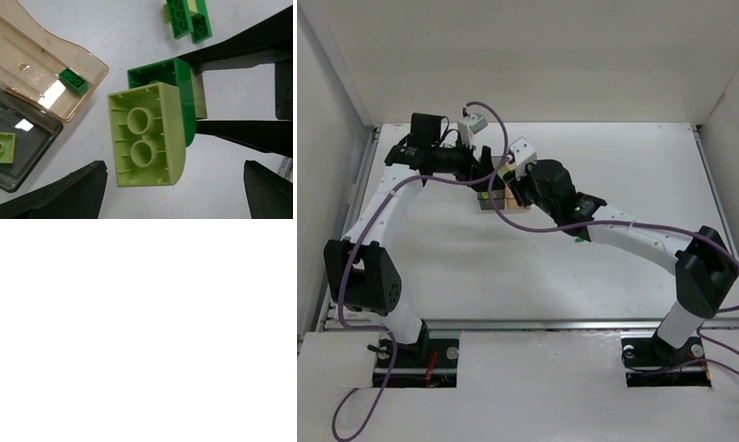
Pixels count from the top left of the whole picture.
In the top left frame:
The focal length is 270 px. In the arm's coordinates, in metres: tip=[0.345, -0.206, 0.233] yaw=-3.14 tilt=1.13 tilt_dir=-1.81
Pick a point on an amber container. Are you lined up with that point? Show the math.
Amber container: pixel (10, 44)
Where the gripper would land if it went straight down: (173, 165)
Error right in the image ≈ -0.114 m
Error up in the image ≈ 0.151 m
Image right, in the arm's axes = (cos(yaw), sin(yaw)) = (cos(-3.14), sin(-3.14)) = (-1.000, -0.002)
Image up, in the arm's axes = (-sin(yaw), cos(yaw)) = (0.002, -1.000)
Move = error right × image right + error up × image up = -0.114 × (-1.000, -0.002) + 0.151 × (0.002, -1.000) = (0.114, -0.151) m
New position = tip + move = (0.345, -0.206) + (0.114, -0.151) = (0.459, -0.357) m
Distance to move = √(0.114² + (-0.151)²) = 0.189 m
Lined up (within 0.02 m)? 0.189 ≥ 0.02, so no
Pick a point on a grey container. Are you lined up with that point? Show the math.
Grey container: pixel (38, 139)
Where the gripper would land if it went straight down: (173, 165)
Error right in the image ≈ -0.075 m
Error up in the image ≈ 0.041 m
Image right, in the arm's axes = (cos(yaw), sin(yaw)) = (cos(-3.14), sin(-3.14)) = (-1.000, -0.002)
Image up, in the arm's axes = (-sin(yaw), cos(yaw)) = (0.002, -1.000)
Move = error right × image right + error up × image up = -0.075 × (-1.000, -0.002) + 0.041 × (0.002, -1.000) = (0.075, -0.041) m
New position = tip + move = (0.345, -0.206) + (0.075, -0.041) = (0.420, -0.247) m
Distance to move = √(0.075² + (-0.041)²) = 0.085 m
Lined up (within 0.02 m)? 0.085 ≥ 0.02, so no
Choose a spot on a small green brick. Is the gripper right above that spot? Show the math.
Small green brick: pixel (73, 81)
Where the gripper would land if it went straight down: (173, 165)
Error right in the image ≈ -0.043 m
Error up in the image ≈ 0.113 m
Image right, in the arm's axes = (cos(yaw), sin(yaw)) = (cos(-3.14), sin(-3.14)) = (-1.000, -0.002)
Image up, in the arm's axes = (-sin(yaw), cos(yaw)) = (0.002, -1.000)
Move = error right × image right + error up × image up = -0.043 × (-1.000, -0.002) + 0.113 × (0.002, -1.000) = (0.043, -0.113) m
New position = tip + move = (0.345, -0.206) + (0.043, -0.113) = (0.388, -0.319) m
Distance to move = √(0.043² + (-0.113)²) = 0.121 m
Lined up (within 0.02 m)? 0.121 ≥ 0.02, so no
